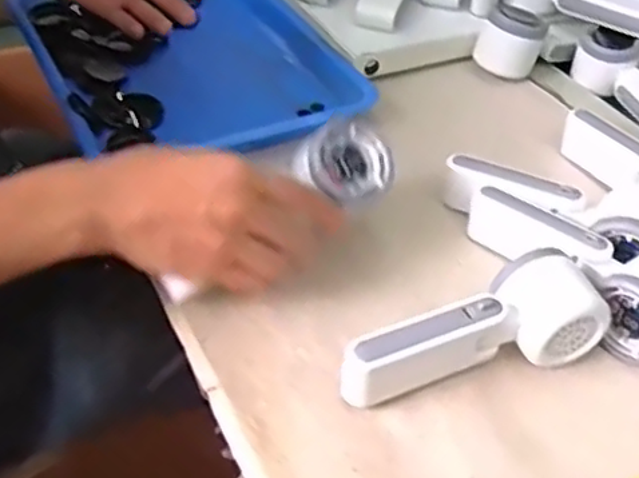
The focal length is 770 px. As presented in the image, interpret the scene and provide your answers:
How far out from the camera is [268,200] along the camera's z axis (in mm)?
463

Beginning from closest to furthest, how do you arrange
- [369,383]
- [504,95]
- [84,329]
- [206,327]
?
1. [369,383]
2. [206,327]
3. [84,329]
4. [504,95]

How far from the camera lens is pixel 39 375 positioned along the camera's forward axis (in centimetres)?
61.9

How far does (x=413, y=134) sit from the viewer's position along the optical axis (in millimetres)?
650

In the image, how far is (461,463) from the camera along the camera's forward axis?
0.431 m

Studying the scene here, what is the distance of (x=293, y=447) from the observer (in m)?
0.433

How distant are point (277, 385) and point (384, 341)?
76 mm

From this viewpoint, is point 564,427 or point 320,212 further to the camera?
point 320,212

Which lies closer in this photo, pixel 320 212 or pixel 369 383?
pixel 369 383

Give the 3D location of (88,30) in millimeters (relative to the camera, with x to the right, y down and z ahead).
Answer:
(-221, -201, 734)

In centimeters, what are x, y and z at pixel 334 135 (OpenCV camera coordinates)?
(1.0, -6.9, 50.9)

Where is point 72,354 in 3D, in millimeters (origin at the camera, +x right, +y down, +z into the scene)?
(-197, 92, 628)

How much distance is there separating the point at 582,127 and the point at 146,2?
377mm

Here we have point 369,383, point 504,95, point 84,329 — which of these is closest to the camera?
point 369,383

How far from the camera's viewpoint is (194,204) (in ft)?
1.438

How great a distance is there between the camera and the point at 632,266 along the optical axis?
0.491 metres

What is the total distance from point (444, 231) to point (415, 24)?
0.252 metres

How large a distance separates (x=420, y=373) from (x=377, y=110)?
279 millimetres

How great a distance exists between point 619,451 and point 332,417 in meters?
0.163

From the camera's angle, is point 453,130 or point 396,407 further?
point 453,130

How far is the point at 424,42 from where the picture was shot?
2.378 feet

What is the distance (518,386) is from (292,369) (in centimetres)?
13.8

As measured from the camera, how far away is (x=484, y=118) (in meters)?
0.685
